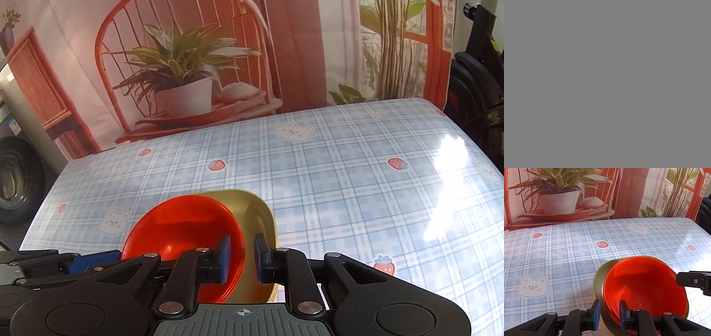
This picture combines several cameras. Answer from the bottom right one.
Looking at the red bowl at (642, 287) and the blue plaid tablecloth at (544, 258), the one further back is the blue plaid tablecloth.
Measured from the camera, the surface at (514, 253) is 31.4 cm away.
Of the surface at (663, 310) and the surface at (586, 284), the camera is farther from the surface at (586, 284).
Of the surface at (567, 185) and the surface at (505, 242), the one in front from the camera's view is the surface at (505, 242).
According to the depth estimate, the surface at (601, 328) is 20.8 cm from the camera.
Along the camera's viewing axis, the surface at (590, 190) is 49.5 cm out.
